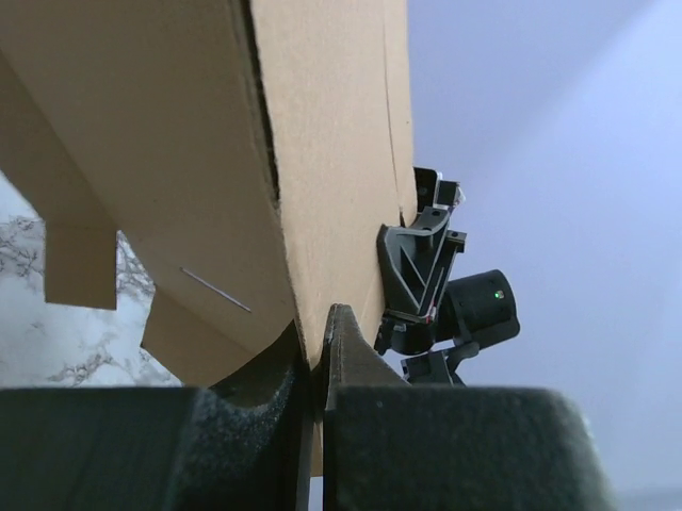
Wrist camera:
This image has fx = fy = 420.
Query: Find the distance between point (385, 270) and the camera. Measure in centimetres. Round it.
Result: 28
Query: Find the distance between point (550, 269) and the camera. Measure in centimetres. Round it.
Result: 70
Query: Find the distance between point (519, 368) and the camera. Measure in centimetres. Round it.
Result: 71
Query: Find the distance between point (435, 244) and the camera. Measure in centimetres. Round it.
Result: 34
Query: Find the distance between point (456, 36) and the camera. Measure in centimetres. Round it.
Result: 68
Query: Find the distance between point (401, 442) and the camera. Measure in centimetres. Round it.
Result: 3
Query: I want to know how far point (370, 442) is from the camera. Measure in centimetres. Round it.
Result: 3
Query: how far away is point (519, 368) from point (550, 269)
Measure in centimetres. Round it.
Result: 18
